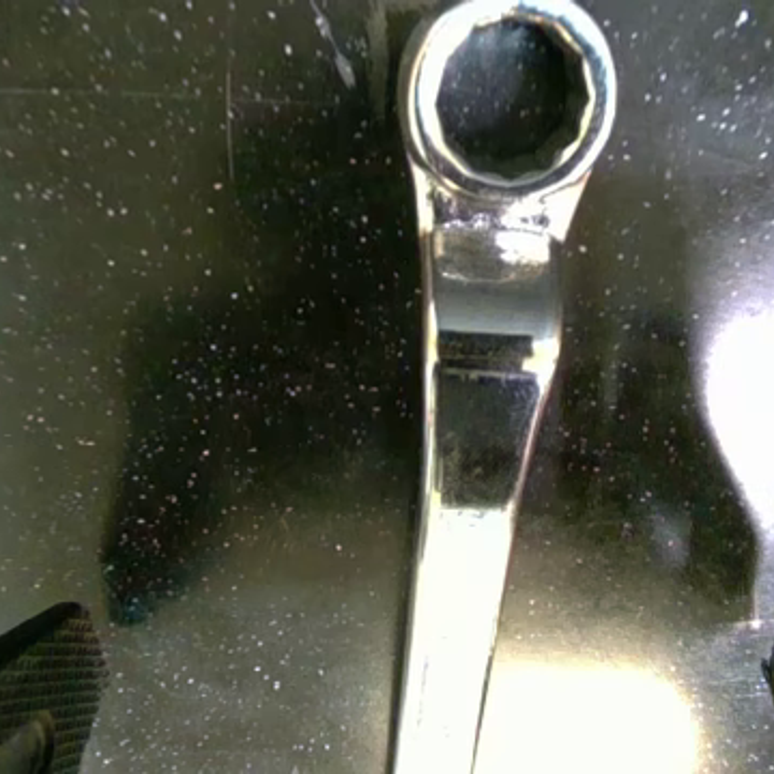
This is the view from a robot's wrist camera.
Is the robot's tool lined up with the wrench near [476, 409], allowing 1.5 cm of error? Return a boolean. False
